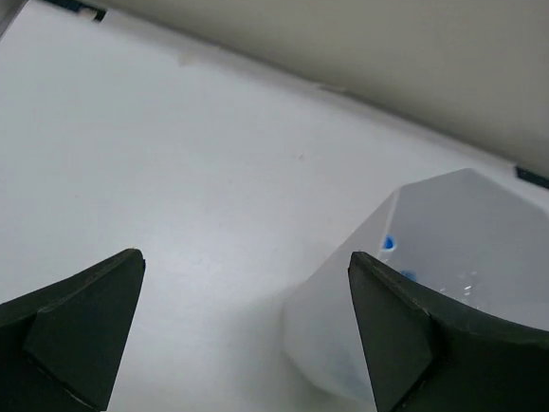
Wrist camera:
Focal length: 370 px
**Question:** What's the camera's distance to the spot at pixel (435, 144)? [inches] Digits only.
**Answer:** 30.0

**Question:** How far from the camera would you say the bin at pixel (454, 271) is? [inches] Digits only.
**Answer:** 16.3

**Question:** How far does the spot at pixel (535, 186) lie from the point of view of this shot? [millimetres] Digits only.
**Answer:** 813

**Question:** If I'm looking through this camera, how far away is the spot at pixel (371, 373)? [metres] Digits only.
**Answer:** 0.121

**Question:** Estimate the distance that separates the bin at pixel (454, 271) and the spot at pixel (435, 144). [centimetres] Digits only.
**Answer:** 41.7

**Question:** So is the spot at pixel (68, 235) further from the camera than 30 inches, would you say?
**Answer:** no

